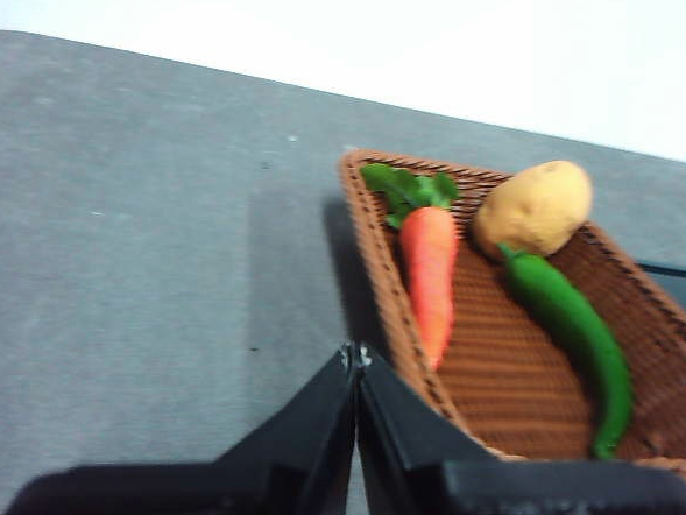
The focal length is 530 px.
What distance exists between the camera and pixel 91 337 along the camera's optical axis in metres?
0.273

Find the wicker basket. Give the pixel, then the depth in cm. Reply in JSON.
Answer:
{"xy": [376, 277], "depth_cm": 27.1}

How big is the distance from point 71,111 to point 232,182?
0.176 metres

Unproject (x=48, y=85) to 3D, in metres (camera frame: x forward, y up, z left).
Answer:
(0.532, 0.170, 0.291)

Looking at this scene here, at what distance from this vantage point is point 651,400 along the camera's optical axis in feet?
0.974

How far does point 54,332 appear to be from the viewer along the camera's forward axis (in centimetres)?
27.0

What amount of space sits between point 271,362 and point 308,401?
194mm

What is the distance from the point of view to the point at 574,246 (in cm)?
39.0

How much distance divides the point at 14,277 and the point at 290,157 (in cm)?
28.0

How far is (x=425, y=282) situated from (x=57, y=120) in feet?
1.188

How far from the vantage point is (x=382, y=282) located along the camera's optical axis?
10.48 inches

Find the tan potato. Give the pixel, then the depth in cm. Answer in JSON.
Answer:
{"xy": [534, 207], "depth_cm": 37.3}

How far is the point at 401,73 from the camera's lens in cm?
72.4

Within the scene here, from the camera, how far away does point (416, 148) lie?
62.7cm

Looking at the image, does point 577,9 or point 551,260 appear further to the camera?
point 577,9

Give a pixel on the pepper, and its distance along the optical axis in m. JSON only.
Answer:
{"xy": [574, 330], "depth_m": 0.324}

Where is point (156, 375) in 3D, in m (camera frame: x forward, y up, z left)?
(0.262, -0.058, 0.091)

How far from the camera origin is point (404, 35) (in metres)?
0.695

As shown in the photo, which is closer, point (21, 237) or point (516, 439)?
point (516, 439)

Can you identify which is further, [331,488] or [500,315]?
[500,315]

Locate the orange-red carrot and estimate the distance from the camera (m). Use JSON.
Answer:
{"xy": [429, 272], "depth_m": 0.323}
